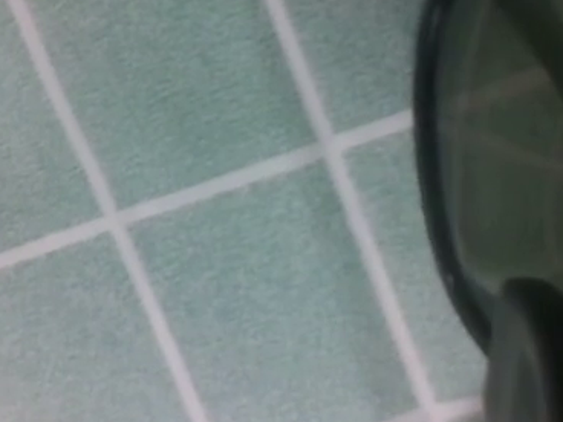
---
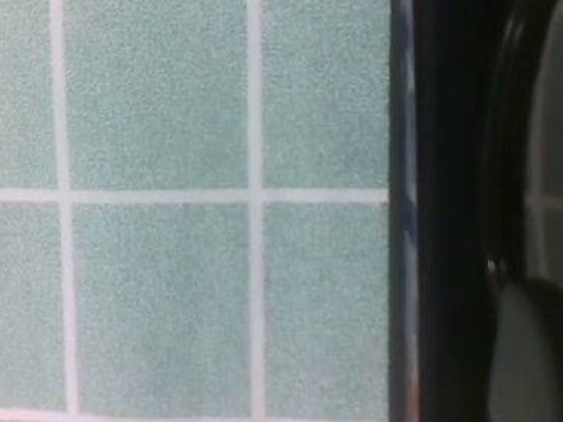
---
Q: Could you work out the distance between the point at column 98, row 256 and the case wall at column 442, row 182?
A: 7.4 centimeters
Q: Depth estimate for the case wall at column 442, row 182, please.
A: 16.1 centimeters
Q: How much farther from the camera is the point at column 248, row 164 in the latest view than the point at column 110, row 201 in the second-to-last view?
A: 2.5 centimeters
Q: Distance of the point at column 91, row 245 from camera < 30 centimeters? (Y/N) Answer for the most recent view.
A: Y
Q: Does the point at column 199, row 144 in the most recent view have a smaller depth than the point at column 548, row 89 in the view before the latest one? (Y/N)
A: N
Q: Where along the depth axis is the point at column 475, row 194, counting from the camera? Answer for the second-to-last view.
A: 15.0 centimeters
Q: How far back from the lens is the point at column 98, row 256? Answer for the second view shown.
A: 19.2 centimeters
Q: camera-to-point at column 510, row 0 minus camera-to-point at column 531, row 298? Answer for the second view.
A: 4.5 centimeters
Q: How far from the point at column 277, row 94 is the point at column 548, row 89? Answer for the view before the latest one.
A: 4.2 centimeters
